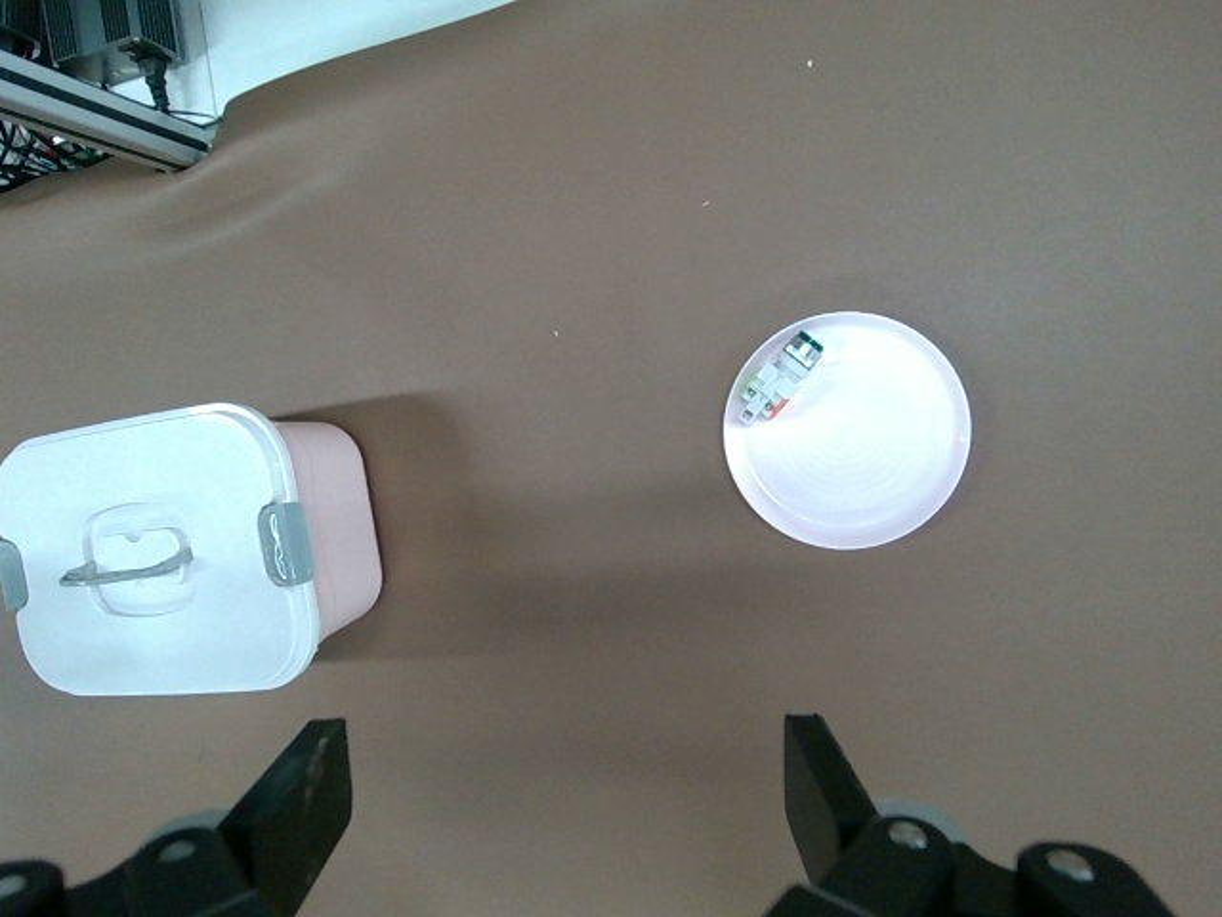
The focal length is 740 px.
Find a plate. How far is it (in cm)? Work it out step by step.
Position in the image: (854, 467)
Edge pixels: (761, 515), (933, 344)
Apparent size = sqrt((933 - 761)^2 + (515 - 344)^2) = 243 px
Actual size ≈ 18.5 cm
Depth = focal length * actual size / apparent size = 740 * 18.5 / 243 = 56.3 cm
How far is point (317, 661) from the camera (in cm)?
77.6
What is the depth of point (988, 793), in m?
0.58
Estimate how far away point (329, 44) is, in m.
0.70
